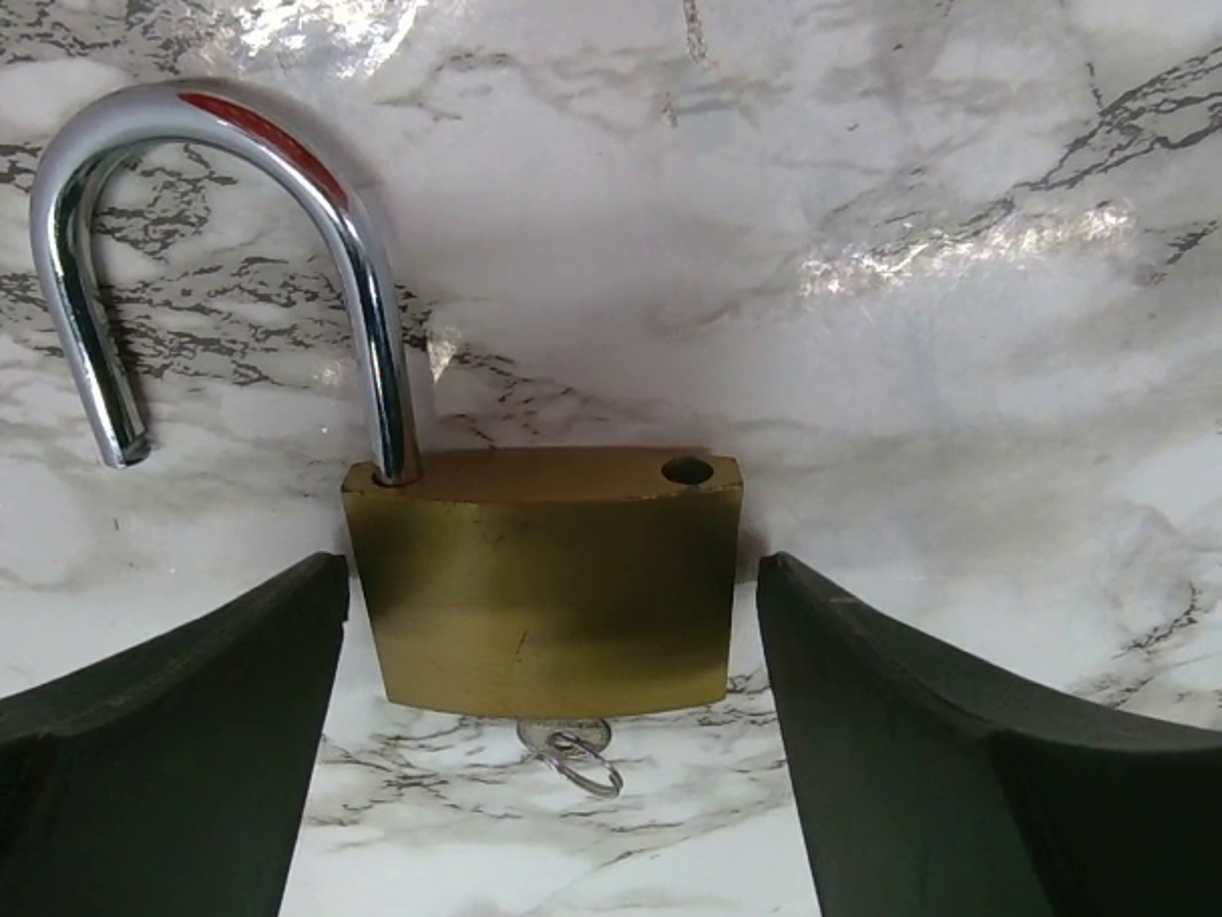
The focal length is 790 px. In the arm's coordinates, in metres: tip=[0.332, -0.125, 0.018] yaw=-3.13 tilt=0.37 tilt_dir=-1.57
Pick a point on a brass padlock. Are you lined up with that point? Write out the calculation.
Brass padlock: at (541, 580)
Going straight down, the gripper lands at: (550, 567)
Gap right in the image: about -0.001 m
Gap up in the image: about 0.008 m
Image right, in the arm's axes = (cos(yaw), sin(yaw)) = (cos(-3.13), sin(-3.13)) = (-1.000, -0.012)
Image up, in the arm's axes = (-sin(yaw), cos(yaw)) = (0.012, -1.000)
Move = gap right * image right + gap up * image up = -0.001 * (-1.000, -0.012) + 0.008 * (0.012, -1.000) = (0.001, -0.008) m
Goal = tip + move = (0.332, -0.125) + (0.001, -0.008) = (0.333, -0.133) m
Distance to move = sqrt(0.001^2 + (-0.008)^2) = 0.008 m
Lined up (within 0.02 m)? 0.008 < 0.02, so yes
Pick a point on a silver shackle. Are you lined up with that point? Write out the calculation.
Silver shackle: at (220, 115)
Going straight down, the gripper lands at: (550, 567)
Gap right in the image: about -0.045 m
Gap up in the image: about 0.080 m
Image right, in the arm's axes = (cos(yaw), sin(yaw)) = (cos(-3.13), sin(-3.13)) = (-1.000, -0.012)
Image up, in the arm's axes = (-sin(yaw), cos(yaw)) = (0.012, -1.000)
Move = gap right * image right + gap up * image up = -0.045 * (-1.000, -0.012) + 0.080 * (0.012, -1.000) = (0.046, -0.079) m
Goal = tip + move = (0.332, -0.125) + (0.046, -0.079) = (0.378, -0.204) m
Distance to move = sqrt(0.046^2 + (-0.079)^2) = 0.091 m
Lined up (within 0.02 m)? 0.091 >= 0.02, so no
